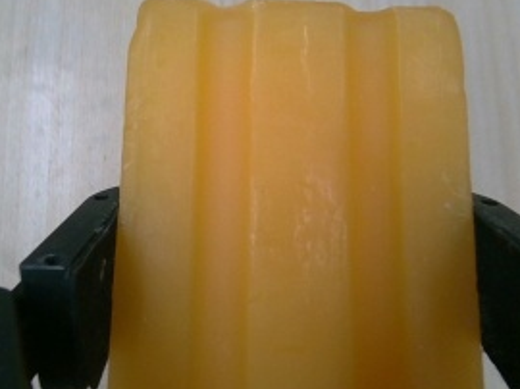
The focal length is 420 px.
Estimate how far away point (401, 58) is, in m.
0.08
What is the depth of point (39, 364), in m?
0.07
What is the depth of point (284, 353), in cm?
7.1
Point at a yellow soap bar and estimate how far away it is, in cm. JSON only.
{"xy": [295, 305], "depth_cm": 7.2}
